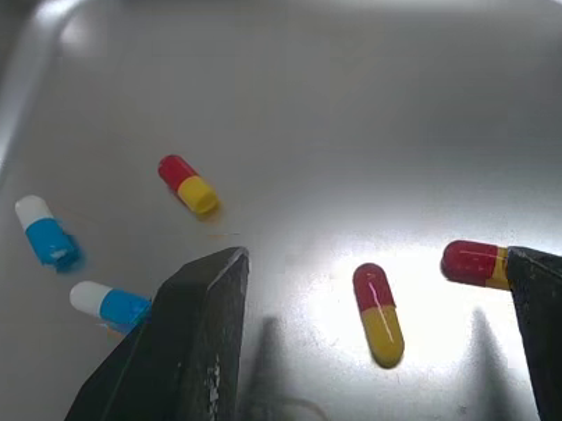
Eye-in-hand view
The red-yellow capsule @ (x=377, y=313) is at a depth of 11.6 centimeters.
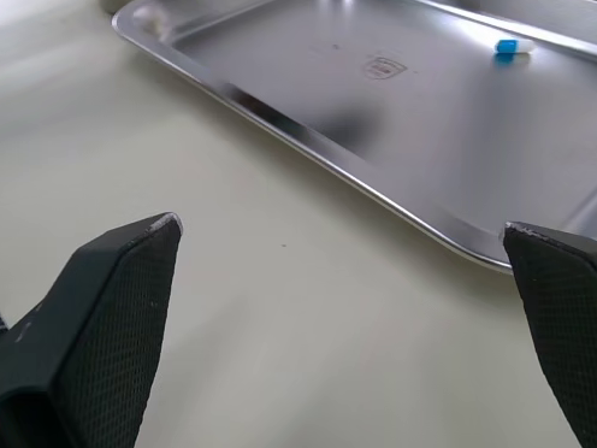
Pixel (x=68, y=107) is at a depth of 26.3 centimeters.
